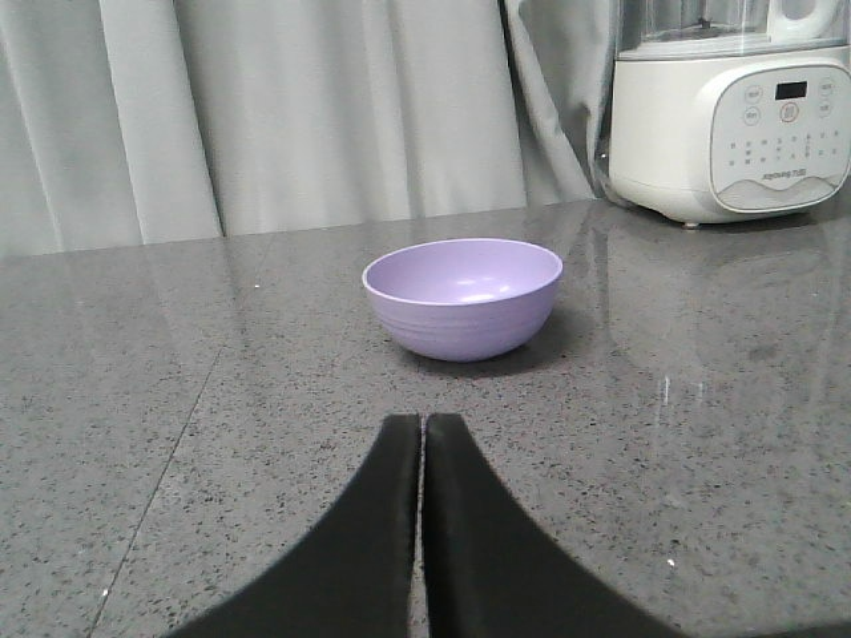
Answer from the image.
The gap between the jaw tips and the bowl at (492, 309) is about 27.5 centimetres.
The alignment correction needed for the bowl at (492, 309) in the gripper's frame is 4.2 centimetres right and 7.6 centimetres down.
